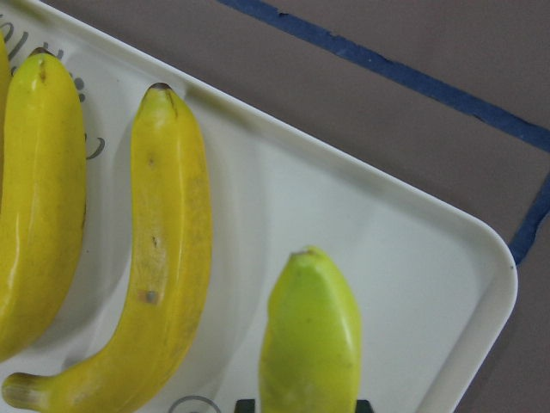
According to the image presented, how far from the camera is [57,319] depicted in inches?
9.56

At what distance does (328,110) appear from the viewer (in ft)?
0.704

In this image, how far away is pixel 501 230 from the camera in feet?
0.653

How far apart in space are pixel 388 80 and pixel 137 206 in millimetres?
145

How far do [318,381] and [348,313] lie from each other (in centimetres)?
2.9

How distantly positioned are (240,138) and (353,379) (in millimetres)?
136

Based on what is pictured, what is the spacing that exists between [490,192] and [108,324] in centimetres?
22.4

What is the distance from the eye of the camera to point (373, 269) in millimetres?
207

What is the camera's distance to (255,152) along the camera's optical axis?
0.220m

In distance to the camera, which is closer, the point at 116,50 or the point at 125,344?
the point at 125,344

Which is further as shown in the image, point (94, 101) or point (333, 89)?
point (94, 101)

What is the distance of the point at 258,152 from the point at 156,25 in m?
0.098

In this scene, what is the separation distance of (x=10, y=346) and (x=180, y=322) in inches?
3.91

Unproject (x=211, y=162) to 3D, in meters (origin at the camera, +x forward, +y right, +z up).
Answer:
(0.226, -0.036, 0.026)

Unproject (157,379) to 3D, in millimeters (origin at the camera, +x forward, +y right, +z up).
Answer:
(203, -60, -86)

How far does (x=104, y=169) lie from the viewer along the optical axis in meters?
0.239

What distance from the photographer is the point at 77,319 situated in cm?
24.1

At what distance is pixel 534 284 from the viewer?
19.6 cm

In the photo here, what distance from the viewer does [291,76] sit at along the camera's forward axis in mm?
219

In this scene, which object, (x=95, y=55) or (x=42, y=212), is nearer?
(x=42, y=212)

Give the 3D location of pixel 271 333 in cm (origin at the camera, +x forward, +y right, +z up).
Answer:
(16.2, -0.2, -5.1)
